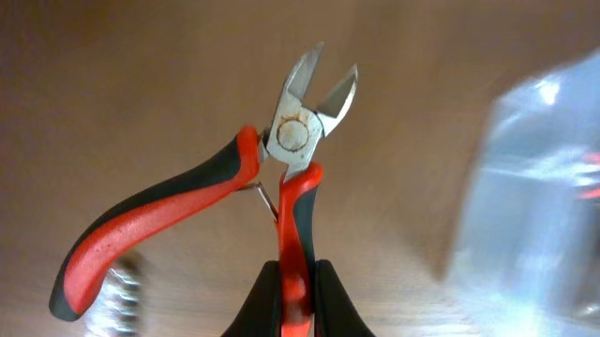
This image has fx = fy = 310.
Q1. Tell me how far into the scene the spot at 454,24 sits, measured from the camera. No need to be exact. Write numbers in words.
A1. Twenty-three centimetres.

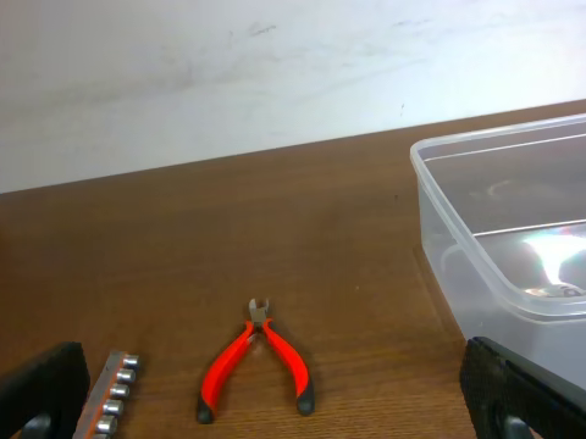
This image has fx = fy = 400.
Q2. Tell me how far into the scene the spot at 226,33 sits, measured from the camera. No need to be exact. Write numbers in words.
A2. Fifty-two centimetres.

